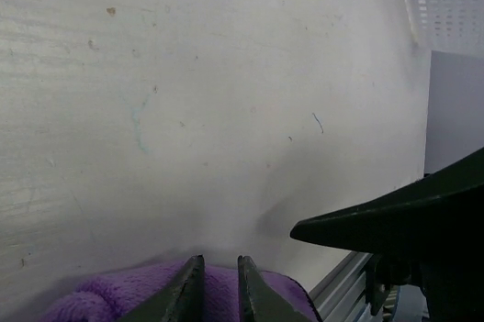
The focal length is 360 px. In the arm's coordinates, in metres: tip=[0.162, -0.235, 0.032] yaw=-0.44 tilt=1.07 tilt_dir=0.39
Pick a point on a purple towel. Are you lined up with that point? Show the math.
Purple towel: at (105, 297)
Where the gripper would land if it went straight down: (175, 249)
Offset right in the image ≈ -0.045 m
Offset up in the image ≈ -0.006 m
Image right, in the arm's axes = (cos(yaw), sin(yaw)) = (cos(-0.44), sin(-0.44)) = (0.905, -0.426)
Image up, in the arm's axes = (-sin(yaw), cos(yaw)) = (0.426, 0.905)
Move = offset right × image right + offset up × image up = -0.045 × (0.905, -0.426) + (-0.006) × (0.426, 0.905) = (-0.043, 0.014) m
Goal = tip + move = (0.162, -0.235) + (-0.043, 0.014) = (0.119, -0.221) m
Distance to move = √((-0.043)² + 0.014²) = 0.045 m
Lined up (within 0.02 m)? 0.045 ≥ 0.02, so no
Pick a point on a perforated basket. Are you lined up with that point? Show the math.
Perforated basket: at (460, 16)
Where the gripper would land if it went straight down: (175, 249)
Offset right in the image ≈ 0.377 m
Offset up in the image ≈ 0.199 m
Image right, in the arm's axes = (cos(yaw), sin(yaw)) = (cos(-0.44), sin(-0.44)) = (0.905, -0.426)
Image up, in the arm's axes = (-sin(yaw), cos(yaw)) = (0.426, 0.905)
Move = offset right × image right + offset up × image up = 0.377 × (0.905, -0.426) + 0.199 × (0.426, 0.905) = (0.426, 0.019) m
Goal = tip + move = (0.162, -0.235) + (0.426, 0.019) = (0.588, -0.216) m
Distance to move = √(0.426² + 0.019²) = 0.426 m
Lined up (within 0.02 m)? 0.426 ≥ 0.02, so no
